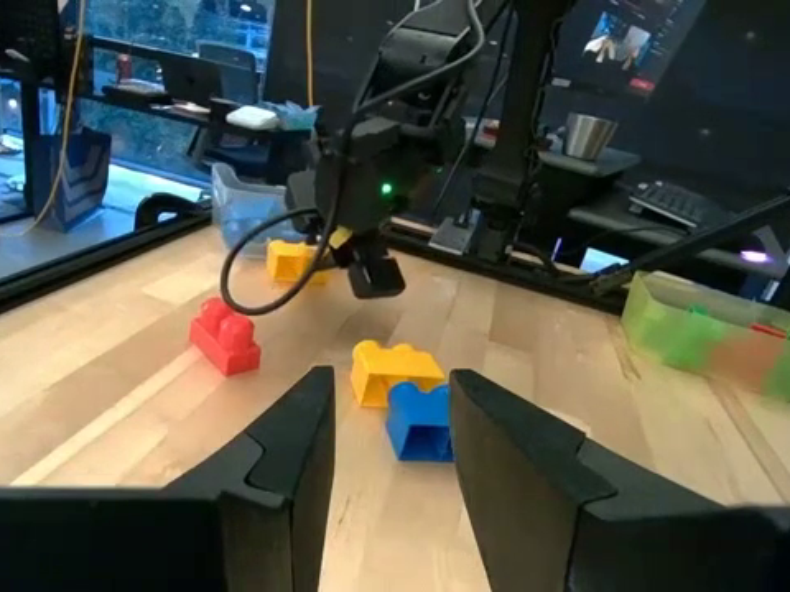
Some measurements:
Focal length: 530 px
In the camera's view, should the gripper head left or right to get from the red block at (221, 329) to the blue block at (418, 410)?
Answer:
right
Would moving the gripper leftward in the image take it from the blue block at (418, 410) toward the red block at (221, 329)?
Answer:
yes
